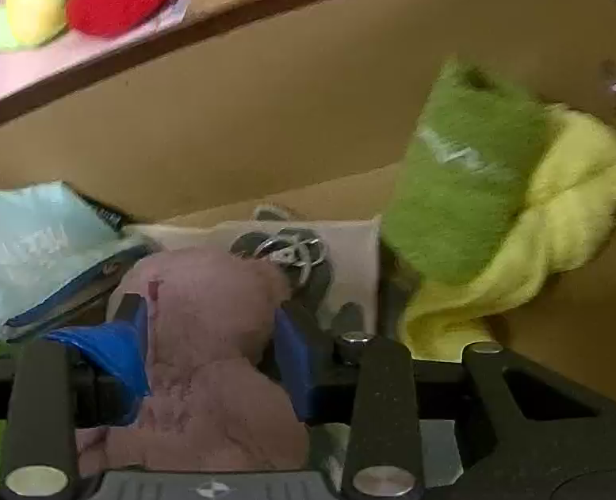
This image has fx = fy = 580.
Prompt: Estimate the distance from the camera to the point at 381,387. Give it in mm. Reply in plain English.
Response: I'd estimate 81 millimeters.

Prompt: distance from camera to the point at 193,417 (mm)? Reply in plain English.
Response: Approximately 189 millimeters.

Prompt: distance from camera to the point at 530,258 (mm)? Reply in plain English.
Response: 196 millimeters.

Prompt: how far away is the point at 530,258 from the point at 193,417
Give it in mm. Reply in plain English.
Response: Roughly 125 millimeters in a straight line.

